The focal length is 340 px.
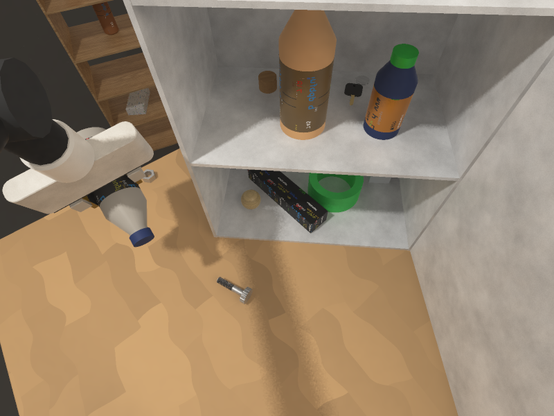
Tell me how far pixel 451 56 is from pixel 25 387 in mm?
821

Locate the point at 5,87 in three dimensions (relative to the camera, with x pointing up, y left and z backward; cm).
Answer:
(8.4, 18.9, -23.3)

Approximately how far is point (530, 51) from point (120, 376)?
0.674m

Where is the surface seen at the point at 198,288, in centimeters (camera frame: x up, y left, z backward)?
(-14.4, 14.1, -60.3)

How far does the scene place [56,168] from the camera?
0.324 m

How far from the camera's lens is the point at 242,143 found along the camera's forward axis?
48.7 centimetres

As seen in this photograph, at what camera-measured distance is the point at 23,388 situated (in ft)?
1.713

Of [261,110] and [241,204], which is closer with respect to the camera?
[261,110]

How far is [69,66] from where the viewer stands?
2.299 metres

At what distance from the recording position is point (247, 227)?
660 millimetres

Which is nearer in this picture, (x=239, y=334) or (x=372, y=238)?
(x=239, y=334)

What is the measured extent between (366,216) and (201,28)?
0.439 m

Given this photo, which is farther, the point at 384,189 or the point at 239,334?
the point at 384,189

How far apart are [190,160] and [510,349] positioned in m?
0.450

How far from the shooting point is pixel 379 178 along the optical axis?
0.698 meters

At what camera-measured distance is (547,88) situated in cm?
30.2

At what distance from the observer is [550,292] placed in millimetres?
312
